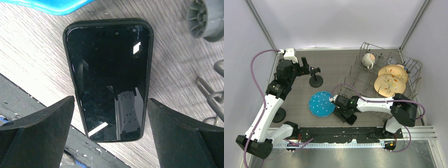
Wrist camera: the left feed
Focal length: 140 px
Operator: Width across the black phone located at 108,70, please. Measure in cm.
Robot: The physical width of the black phone located at 108,70 comes out to 7.7 cm.
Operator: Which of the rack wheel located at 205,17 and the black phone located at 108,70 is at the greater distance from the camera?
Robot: Of the rack wheel located at 205,17 and the black phone located at 108,70, the one farther from the camera is the black phone.
